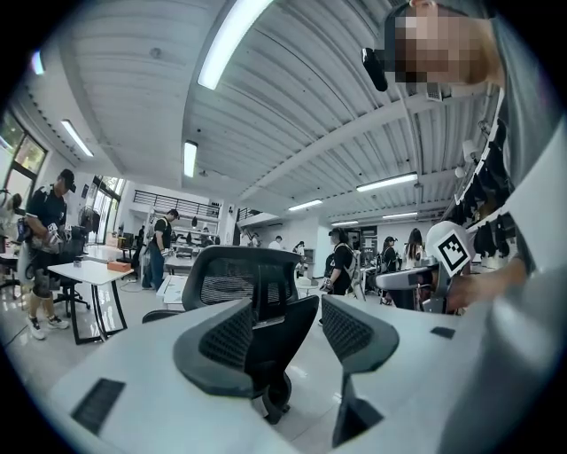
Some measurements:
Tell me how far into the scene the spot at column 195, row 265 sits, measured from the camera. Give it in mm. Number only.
263

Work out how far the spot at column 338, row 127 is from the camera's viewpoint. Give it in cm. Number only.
157.6

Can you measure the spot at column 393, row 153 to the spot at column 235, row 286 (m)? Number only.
2.864

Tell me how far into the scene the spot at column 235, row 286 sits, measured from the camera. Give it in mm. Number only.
285

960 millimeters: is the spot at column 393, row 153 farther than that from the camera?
Yes

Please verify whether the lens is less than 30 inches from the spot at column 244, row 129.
No

